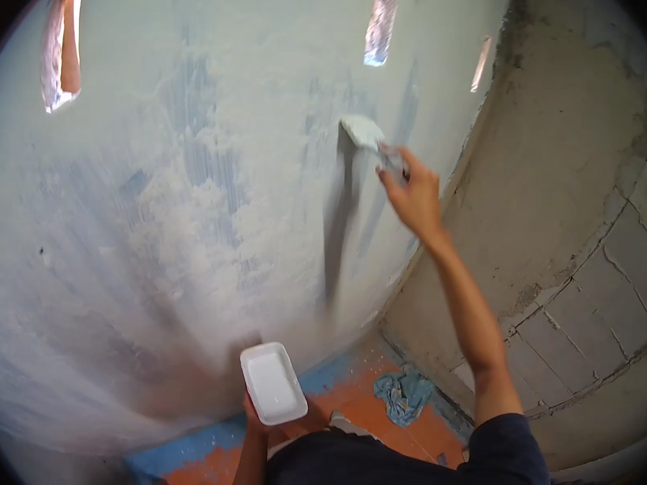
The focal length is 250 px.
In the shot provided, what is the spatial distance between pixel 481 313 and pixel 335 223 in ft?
1.159

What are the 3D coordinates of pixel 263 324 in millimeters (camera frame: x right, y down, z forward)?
(-170, 229, 656)

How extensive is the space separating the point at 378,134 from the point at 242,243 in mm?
294

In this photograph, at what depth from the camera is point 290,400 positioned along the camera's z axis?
1.679ft

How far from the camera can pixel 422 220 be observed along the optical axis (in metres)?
0.326

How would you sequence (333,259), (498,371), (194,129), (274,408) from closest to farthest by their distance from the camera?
(194,129) < (498,371) < (274,408) < (333,259)

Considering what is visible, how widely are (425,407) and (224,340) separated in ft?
4.913

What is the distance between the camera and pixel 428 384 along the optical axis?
4.664 feet

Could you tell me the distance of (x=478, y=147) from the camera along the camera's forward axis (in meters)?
0.753

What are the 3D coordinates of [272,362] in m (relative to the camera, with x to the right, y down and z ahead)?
(-0.128, 0.300, 0.562)

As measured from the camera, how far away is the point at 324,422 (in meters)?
1.268

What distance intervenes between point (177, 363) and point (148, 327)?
0.709 feet

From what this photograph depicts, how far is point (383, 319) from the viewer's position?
5.416 feet

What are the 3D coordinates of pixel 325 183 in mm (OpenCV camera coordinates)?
(4, -107, 443)

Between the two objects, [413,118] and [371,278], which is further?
[371,278]

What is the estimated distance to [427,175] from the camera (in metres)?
0.321

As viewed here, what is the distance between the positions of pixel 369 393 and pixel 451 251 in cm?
148.6

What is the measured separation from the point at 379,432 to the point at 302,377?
625mm

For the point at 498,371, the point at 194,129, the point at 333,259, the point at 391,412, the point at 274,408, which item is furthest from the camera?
the point at 391,412

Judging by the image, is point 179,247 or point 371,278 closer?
point 179,247

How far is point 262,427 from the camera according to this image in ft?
1.431

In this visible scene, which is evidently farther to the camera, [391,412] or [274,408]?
[391,412]

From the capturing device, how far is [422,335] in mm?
1477
